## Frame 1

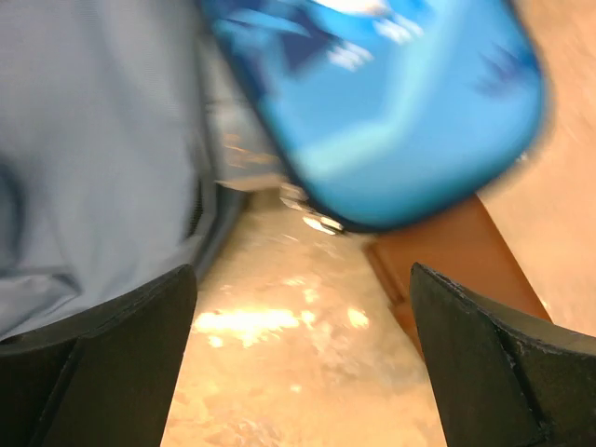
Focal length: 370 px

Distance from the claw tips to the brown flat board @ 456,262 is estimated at 13 centimeters.
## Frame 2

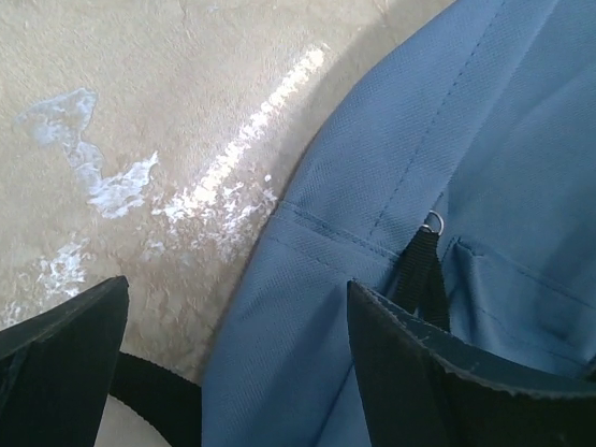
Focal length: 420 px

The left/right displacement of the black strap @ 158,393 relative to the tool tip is 3 centimeters to the left.
